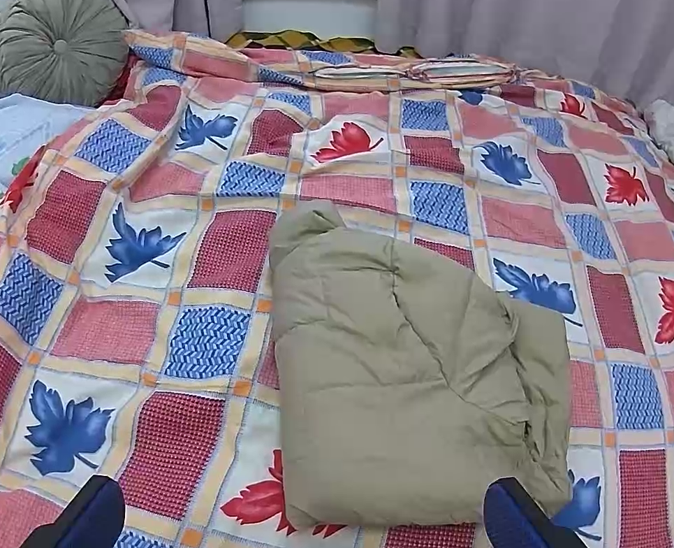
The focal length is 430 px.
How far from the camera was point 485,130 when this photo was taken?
81.3cm

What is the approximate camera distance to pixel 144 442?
42.3cm

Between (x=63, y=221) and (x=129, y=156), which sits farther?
(x=129, y=156)

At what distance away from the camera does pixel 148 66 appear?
2.712 ft

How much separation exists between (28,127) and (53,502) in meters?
0.649

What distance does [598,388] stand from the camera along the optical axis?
0.501 meters

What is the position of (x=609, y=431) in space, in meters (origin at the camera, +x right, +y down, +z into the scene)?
(0.367, 0.187, 0.463)

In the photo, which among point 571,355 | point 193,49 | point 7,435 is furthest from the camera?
point 193,49

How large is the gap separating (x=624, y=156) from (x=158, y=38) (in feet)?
3.480

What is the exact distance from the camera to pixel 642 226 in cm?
70.1

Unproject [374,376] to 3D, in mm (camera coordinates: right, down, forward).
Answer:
(34, 91, 379)

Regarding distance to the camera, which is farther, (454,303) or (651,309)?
(651,309)

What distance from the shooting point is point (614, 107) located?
1.032 meters

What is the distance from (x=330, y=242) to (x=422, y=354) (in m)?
0.154

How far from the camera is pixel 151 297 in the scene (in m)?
0.535

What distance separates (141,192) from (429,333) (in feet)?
1.628

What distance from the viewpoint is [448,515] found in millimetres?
316

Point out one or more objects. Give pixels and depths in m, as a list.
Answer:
- round green cushion [56,41]: 0.719 m
- khaki padded garment [408,374]: 0.382 m
- patchwork bedspread [185,268]: 0.562 m
